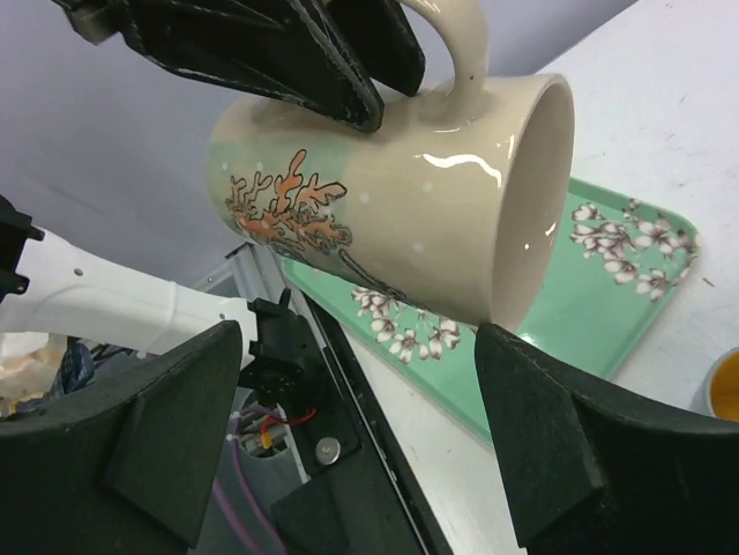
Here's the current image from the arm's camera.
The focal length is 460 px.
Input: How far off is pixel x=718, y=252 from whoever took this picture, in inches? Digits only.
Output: 17
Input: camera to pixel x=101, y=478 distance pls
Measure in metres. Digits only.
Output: 0.07
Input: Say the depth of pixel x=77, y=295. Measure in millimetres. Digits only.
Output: 324
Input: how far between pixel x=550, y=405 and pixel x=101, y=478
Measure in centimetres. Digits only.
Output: 8
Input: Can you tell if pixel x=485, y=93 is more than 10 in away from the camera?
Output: no
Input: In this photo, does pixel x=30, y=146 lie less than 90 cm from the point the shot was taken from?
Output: yes
